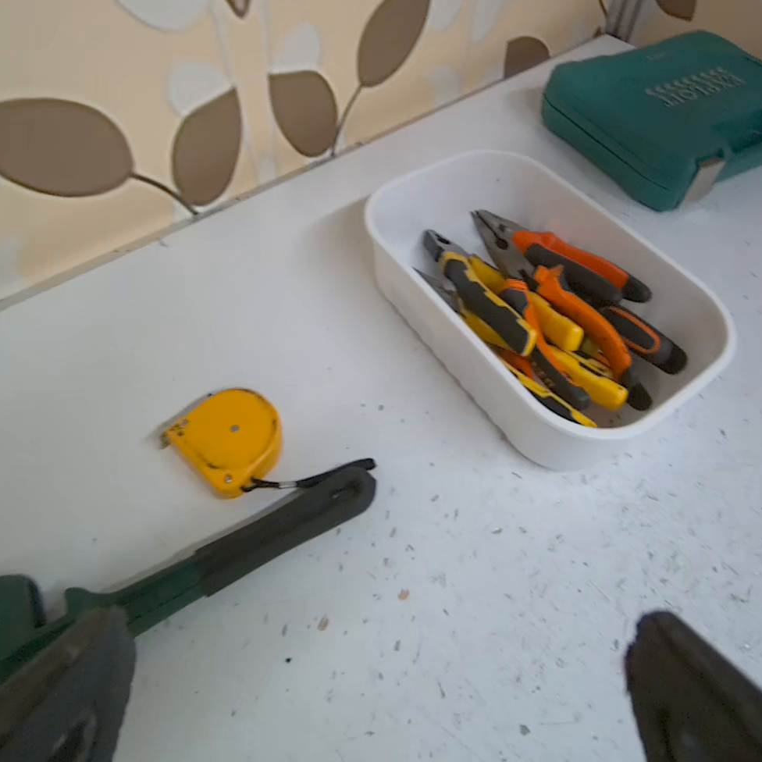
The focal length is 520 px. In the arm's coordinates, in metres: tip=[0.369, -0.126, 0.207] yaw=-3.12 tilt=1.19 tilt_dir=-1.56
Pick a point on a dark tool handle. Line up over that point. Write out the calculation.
Dark tool handle: at (590, 286)
Spot straight below the gripper: (375, 755)
Offset right in the image ≈ 0.147 m
Offset up in the image ≈ 0.239 m
Image right, in the arm's axes = (cos(yaw), sin(yaw)) = (cos(-3.12), sin(-3.12)) = (-1.000, -0.022)
Image up, in the arm's axes = (-sin(yaw), cos(yaw)) = (0.022, -1.000)
Move = offset right × image right + offset up × image up = 0.147 × (-1.000, -0.022) + 0.239 × (0.022, -1.000) = (-0.142, -0.242) m
Target = tip + move = (0.369, -0.126) + (-0.142, -0.242) = (0.227, -0.368) m
Length of the move = √((-0.142)² + (-0.242)²) = 0.281 m
Lined up before the move (within 0.02 m)? 0.281 ≥ 0.02, so no
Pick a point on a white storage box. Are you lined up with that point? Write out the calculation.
White storage box: at (502, 182)
Spot straight below the gripper: (375, 755)
Offset right in the image ≈ 0.106 m
Offset up in the image ≈ 0.365 m
Image right, in the arm's axes = (cos(yaw), sin(yaw)) = (cos(-3.12), sin(-3.12)) = (-1.000, -0.022)
Image up, in the arm's axes = (-sin(yaw), cos(yaw)) = (0.022, -1.000)
Move = offset right × image right + offset up × image up = 0.106 × (-1.000, -0.022) + 0.365 × (0.022, -1.000) = (-0.098, -0.367) m
Target = tip + move = (0.369, -0.126) + (-0.098, -0.367) = (0.271, -0.493) m
Length of the move = √((-0.098)² + (-0.367)²) = 0.380 m
Lined up (within 0.02 m)? 0.380 ≥ 0.02, so no
